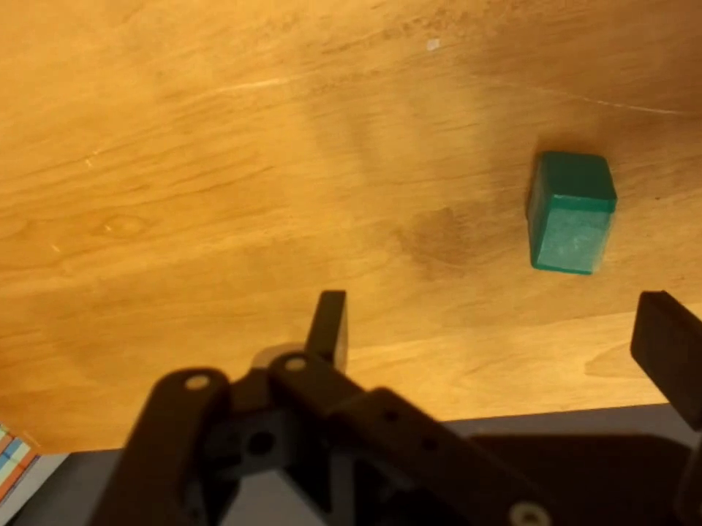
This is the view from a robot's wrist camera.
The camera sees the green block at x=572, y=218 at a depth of 18.1 cm.
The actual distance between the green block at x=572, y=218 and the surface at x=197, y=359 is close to 23.9 cm.
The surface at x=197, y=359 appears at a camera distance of 33.3 cm.
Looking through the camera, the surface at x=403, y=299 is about 26.7 cm away.
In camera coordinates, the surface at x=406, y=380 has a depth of 30.6 cm.
